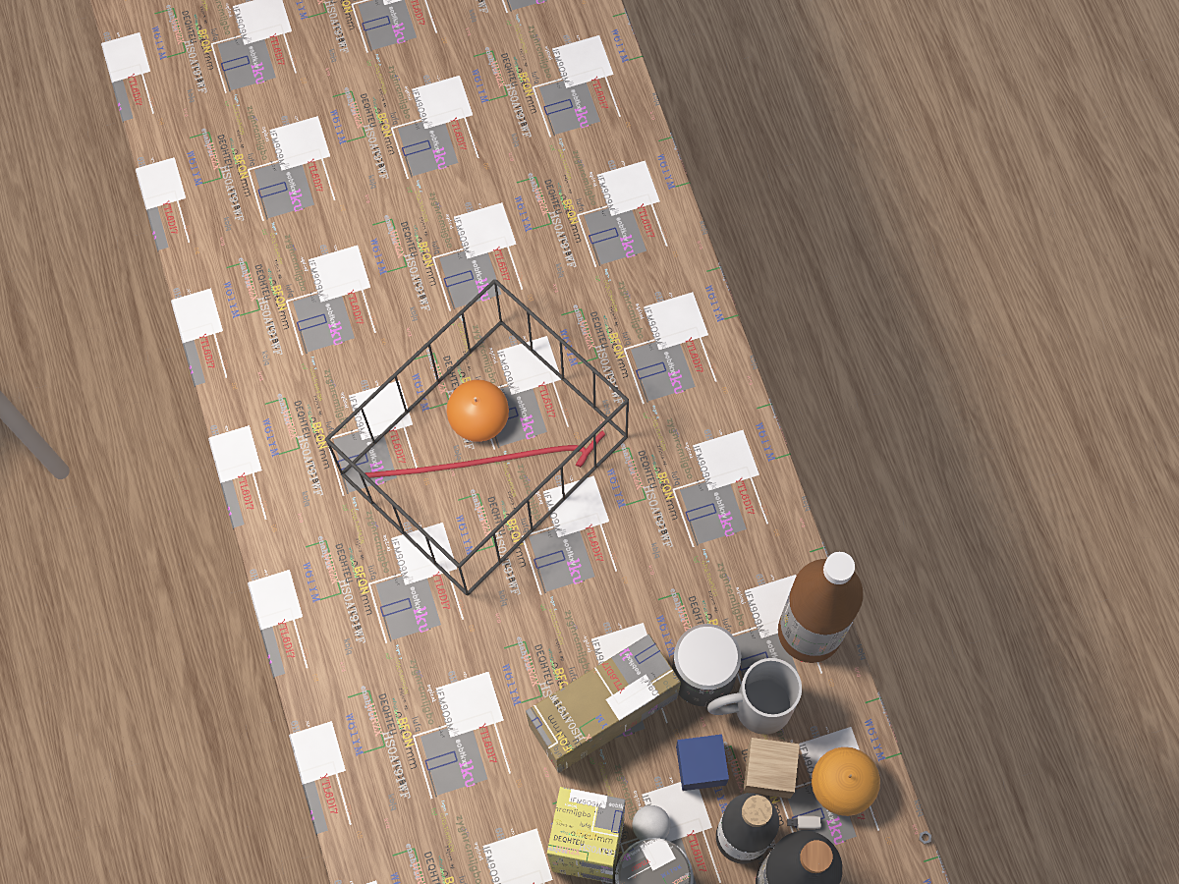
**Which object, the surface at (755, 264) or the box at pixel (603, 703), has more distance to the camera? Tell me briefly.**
The surface at (755, 264) lies farther out.

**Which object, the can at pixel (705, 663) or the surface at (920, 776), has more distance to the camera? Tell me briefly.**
The surface at (920, 776) lies farther out.

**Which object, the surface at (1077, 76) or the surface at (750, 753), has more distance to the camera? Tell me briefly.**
The surface at (1077, 76) lies farther out.

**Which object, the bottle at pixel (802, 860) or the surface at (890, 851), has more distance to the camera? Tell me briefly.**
The surface at (890, 851) lies farther out.

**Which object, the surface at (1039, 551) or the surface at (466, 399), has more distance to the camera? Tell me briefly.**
The surface at (1039, 551) lies farther out.

